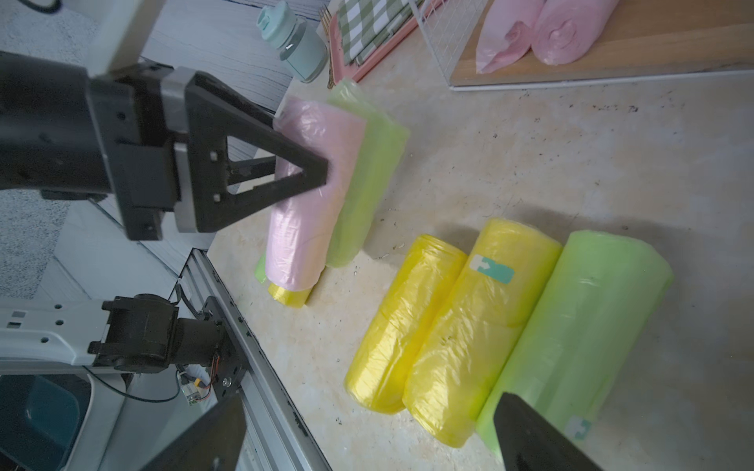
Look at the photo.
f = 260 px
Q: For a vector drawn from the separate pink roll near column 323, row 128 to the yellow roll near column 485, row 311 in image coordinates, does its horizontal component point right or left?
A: right
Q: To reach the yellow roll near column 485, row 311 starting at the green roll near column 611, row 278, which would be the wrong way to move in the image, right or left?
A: right
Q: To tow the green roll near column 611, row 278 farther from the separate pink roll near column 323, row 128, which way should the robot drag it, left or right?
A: right
